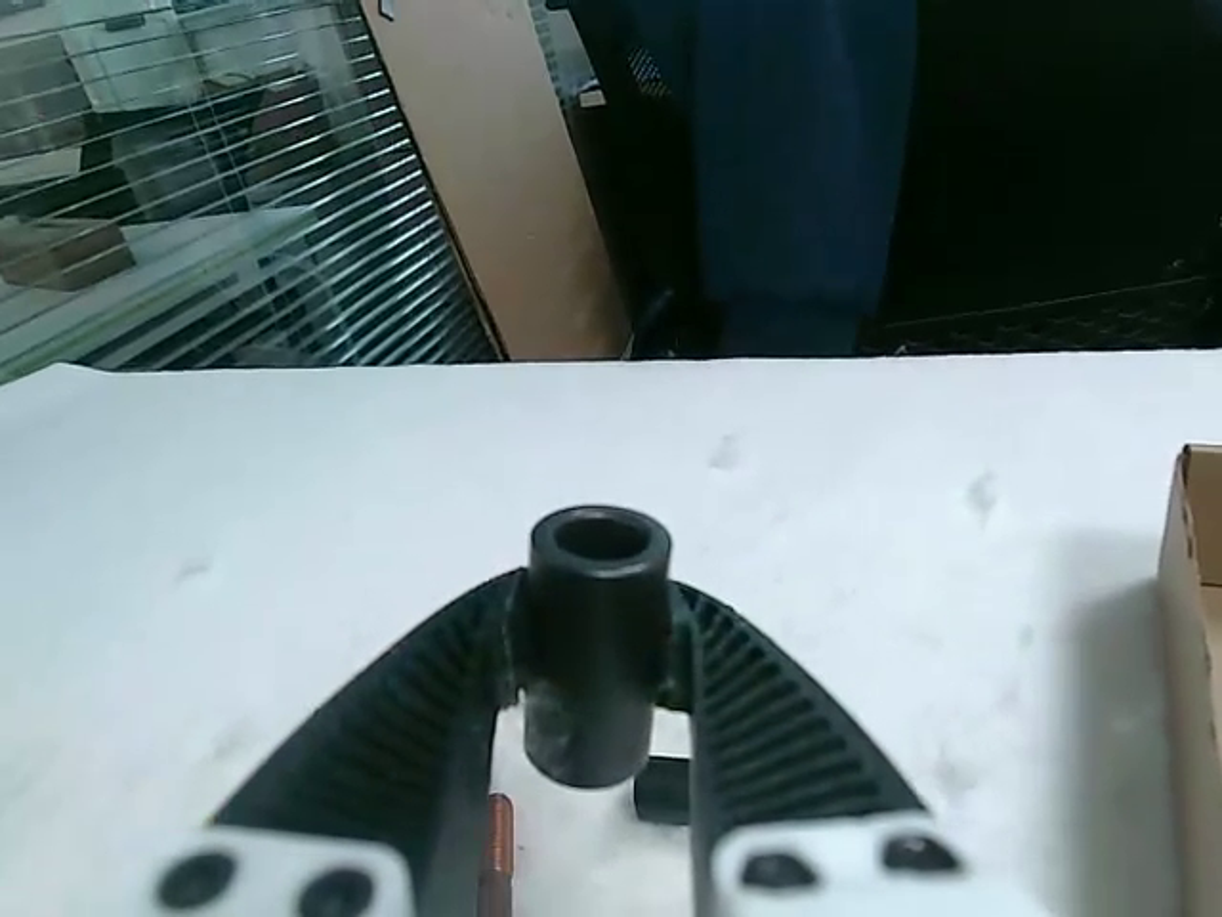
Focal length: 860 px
Query: how long the black sleeve near (594, 640) in real life
Report lengths in cm.
Result: 4.3
Query: Before I do anything, I need to know how wide the black sleeve near (594, 640) is. Report lengths in cm.
Result: 2.3
Query: what's the real distance the black sleeve near (594, 640) to the loose sleeve near (665, 788)
Report lengths in cm.
Result: 12.1
Query: From where this photo was taken, how far away is the loose sleeve near (665, 788), in cm?
Result: 22.2
